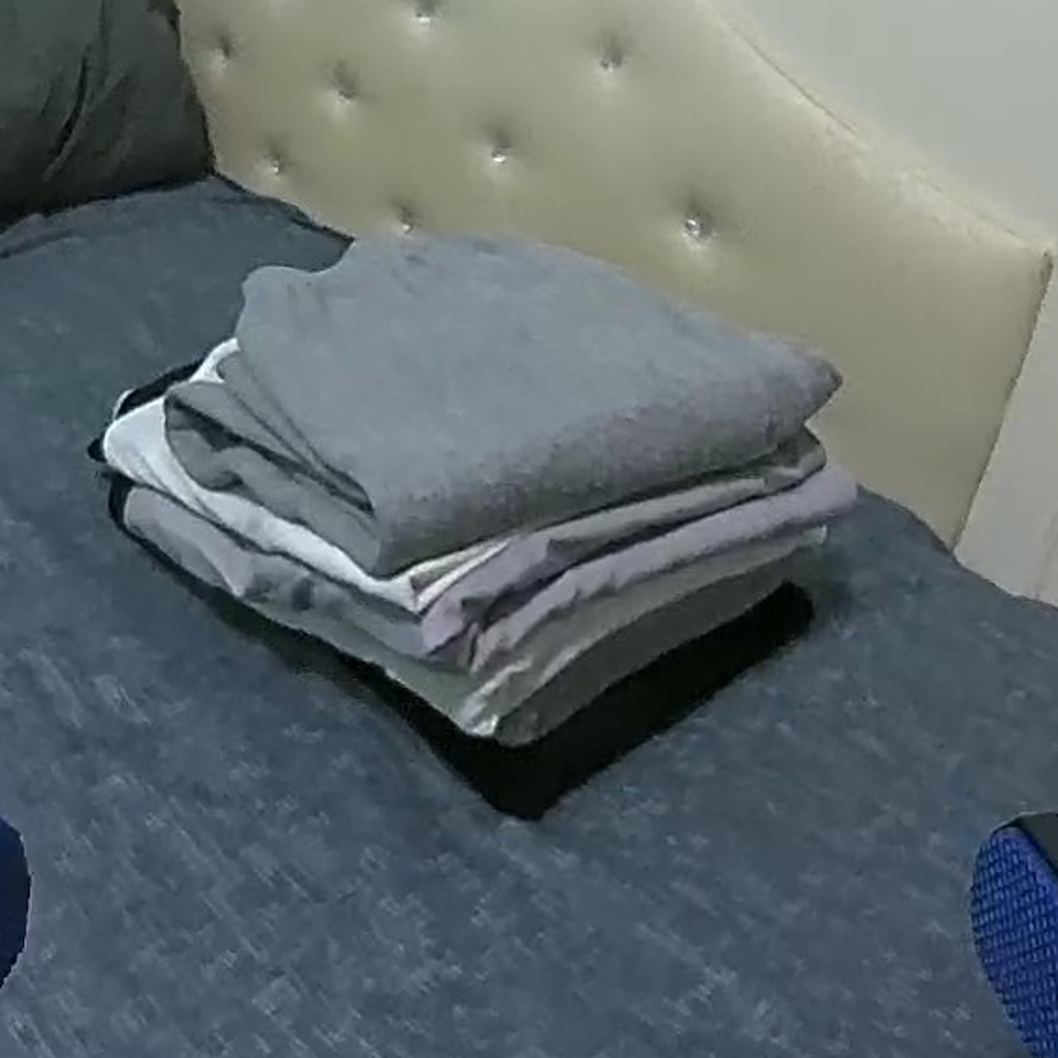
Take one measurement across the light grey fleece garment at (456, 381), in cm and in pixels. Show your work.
Real size: about 27.1 cm
Opposite edges: (185, 462), (698, 310)
Size in the image = sqrt((698 - 185)^2 + (462 - 310)^2) = 535 px
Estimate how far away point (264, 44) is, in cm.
101.5
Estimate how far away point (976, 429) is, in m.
0.689
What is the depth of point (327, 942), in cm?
45.2
